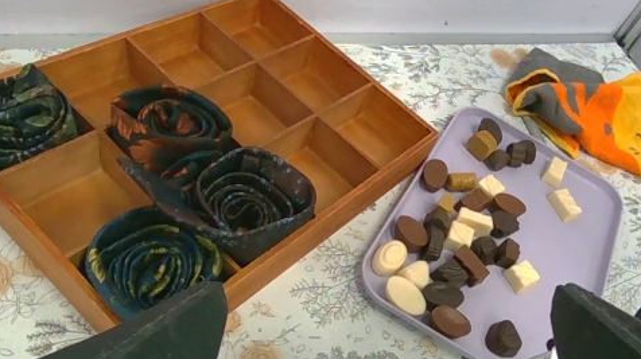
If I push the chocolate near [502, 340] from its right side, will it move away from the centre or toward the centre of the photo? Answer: Toward the centre.
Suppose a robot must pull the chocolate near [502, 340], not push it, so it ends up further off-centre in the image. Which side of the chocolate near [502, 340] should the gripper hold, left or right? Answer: Right.
